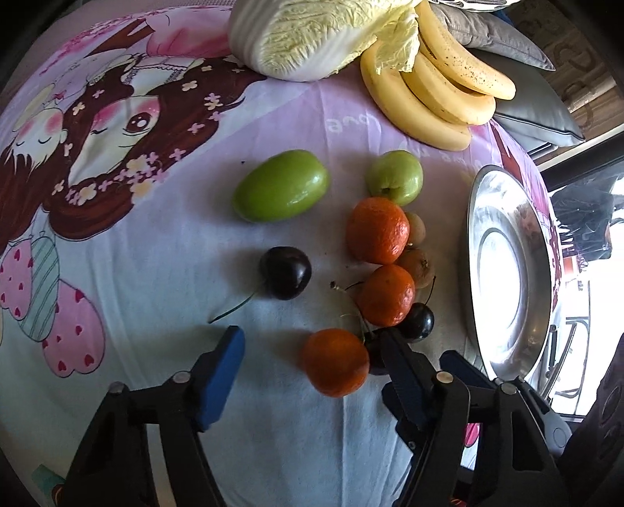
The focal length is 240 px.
### depth of the point at (247, 397)
Reply in plain English.
Seen from the camera, the point at (247, 397) lies at a depth of 113 millimeters.

### depth of the point at (303, 282)
Reply in plain English.
Seen from the camera, the point at (303, 282) lies at a depth of 120 millimeters.

### depth of the point at (372, 170)
Reply in plain English.
Seen from the camera, the point at (372, 170) lies at a depth of 143 millimeters.

### depth of the point at (387, 405)
Reply in plain English.
Seen from the camera, the point at (387, 405) lies at a depth of 114 millimeters.

### depth of the point at (350, 369)
Reply in plain English.
Seen from the camera, the point at (350, 369) lies at a depth of 104 millimeters.

### depth of the point at (430, 406)
Reply in plain English.
Seen from the camera, the point at (430, 406) lies at a depth of 64 millimeters.

